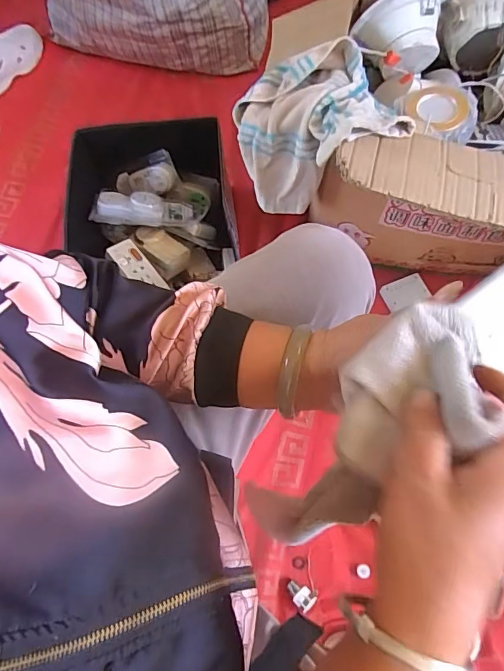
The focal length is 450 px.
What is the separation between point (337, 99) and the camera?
0.62 metres

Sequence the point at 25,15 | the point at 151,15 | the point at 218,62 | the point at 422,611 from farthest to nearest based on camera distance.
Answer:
1. the point at 25,15
2. the point at 218,62
3. the point at 151,15
4. the point at 422,611

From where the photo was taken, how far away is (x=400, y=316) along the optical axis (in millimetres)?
251

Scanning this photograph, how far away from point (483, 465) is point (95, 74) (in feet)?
4.59

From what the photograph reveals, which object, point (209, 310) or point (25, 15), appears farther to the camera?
point (25, 15)

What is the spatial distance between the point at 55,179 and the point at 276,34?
2.097ft

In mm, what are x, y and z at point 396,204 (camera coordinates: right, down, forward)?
(240, -217, 745)

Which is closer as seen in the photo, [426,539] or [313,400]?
[426,539]

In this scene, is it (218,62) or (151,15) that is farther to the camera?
(218,62)

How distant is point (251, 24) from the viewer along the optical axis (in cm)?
113.6

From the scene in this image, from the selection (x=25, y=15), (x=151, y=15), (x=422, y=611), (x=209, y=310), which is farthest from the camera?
(x=25, y=15)

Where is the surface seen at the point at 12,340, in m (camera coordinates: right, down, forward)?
(-0.128, 0.003, 0.239)

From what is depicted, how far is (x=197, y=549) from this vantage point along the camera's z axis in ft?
0.79

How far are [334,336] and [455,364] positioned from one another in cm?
11.1

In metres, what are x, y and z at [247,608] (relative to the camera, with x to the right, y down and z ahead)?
(-0.003, 0.191, 0.314)

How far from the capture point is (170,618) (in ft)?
0.70

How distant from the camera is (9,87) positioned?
119.9cm

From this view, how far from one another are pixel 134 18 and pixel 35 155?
1.329 feet

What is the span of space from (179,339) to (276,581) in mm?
584

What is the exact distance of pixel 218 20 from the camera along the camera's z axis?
1.05m

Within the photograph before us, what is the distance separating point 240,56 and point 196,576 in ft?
4.11

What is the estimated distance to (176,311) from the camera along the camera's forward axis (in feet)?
1.16

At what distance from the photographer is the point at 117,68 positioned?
1219mm
